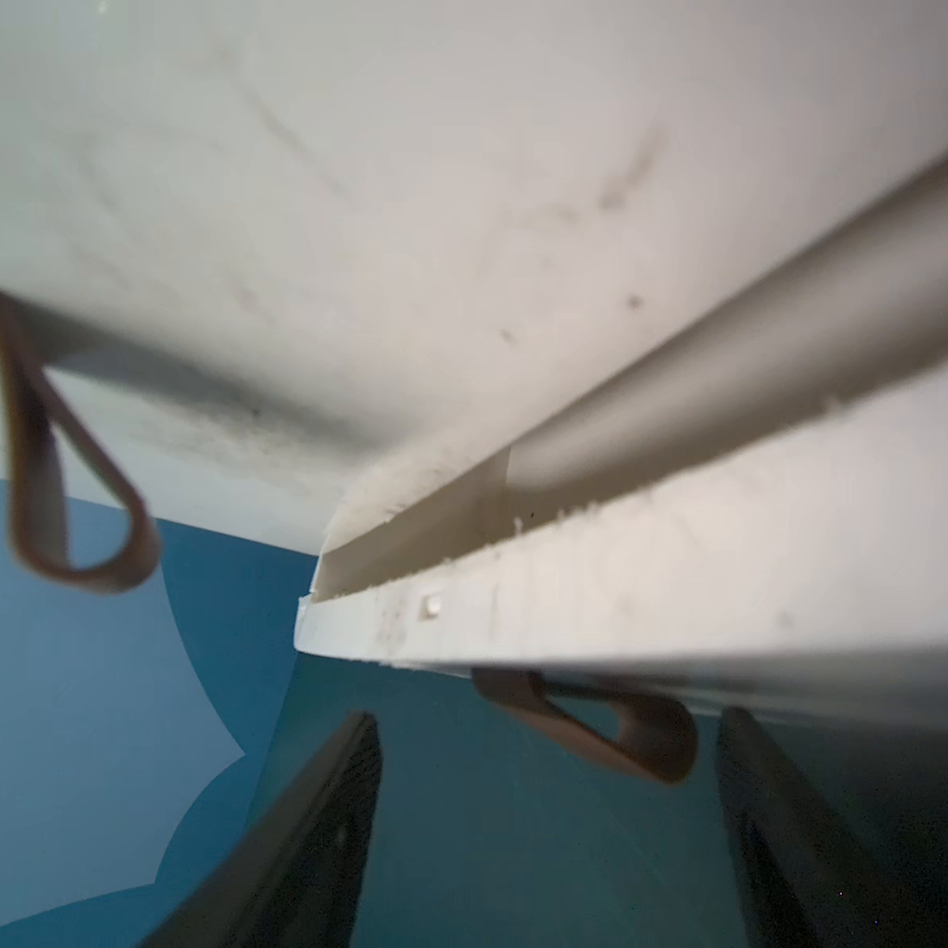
How much up or down, in tool terms, separates the jaws' aim from the brown loop handle at (35, 409)?
up: 0.066 m
In the left-right direction, how far is the brown loop handle at (35, 409) from the fingers?
left: 0.058 m
